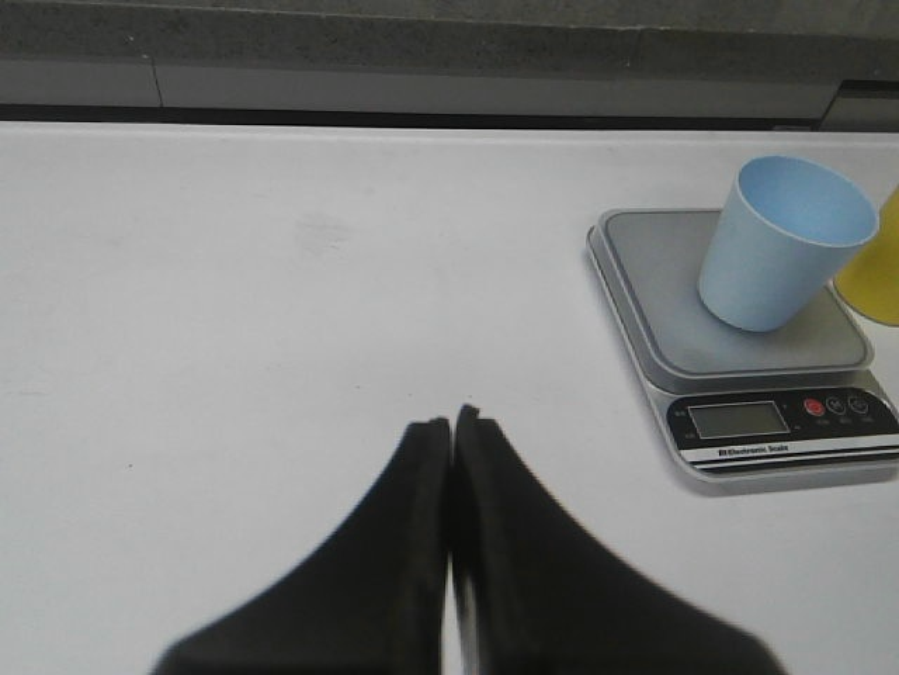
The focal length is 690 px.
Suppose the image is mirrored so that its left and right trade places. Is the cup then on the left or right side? Left.
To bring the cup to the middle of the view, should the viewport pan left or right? Right.
